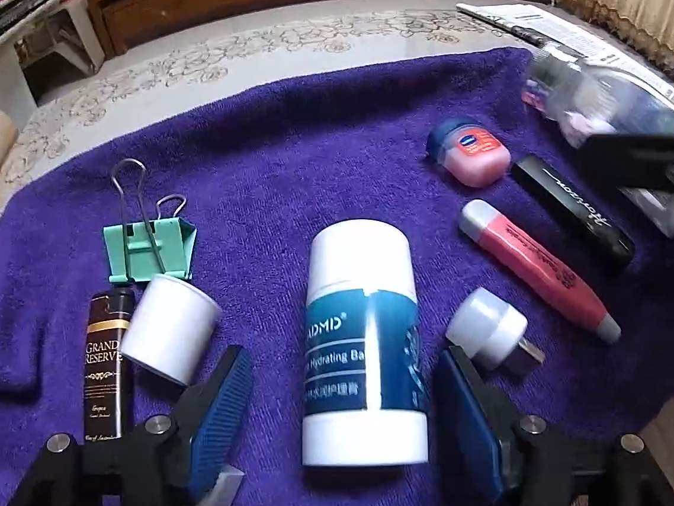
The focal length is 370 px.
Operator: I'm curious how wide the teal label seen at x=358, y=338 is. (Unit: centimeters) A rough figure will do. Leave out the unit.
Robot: 3
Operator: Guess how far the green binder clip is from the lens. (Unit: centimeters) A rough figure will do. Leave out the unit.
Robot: 14
